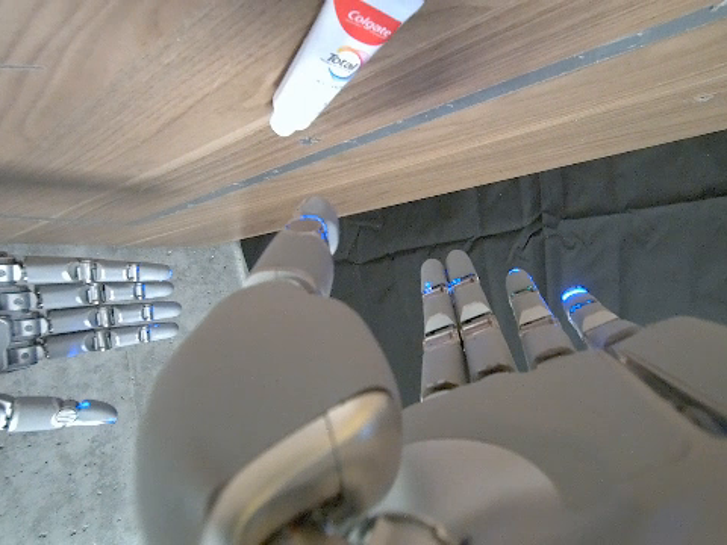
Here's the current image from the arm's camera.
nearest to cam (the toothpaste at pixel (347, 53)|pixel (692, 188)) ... toothpaste at pixel (347, 53)
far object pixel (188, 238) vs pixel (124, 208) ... pixel (188, 238)
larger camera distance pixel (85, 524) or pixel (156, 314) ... pixel (85, 524)
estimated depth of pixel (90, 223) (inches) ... 21.3
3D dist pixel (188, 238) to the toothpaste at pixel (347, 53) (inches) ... 26.8
